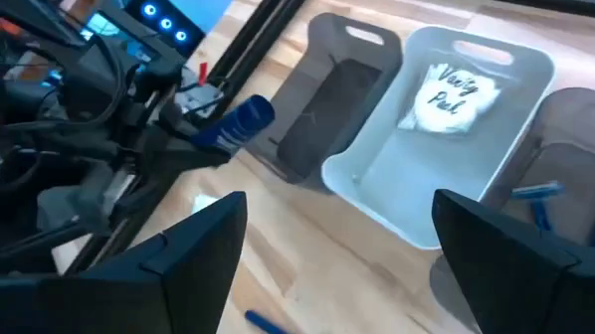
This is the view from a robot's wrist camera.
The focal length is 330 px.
The left-right offset of the white bin located at column 468, row 165 with respect to the end effector is 145 mm to the right.
Horizontally, the packet located at column 443, row 99 is offset from the gripper to the right.
Along the tool axis, the packet located at column 443, row 99 sits beyond the tool tip by 238 mm.
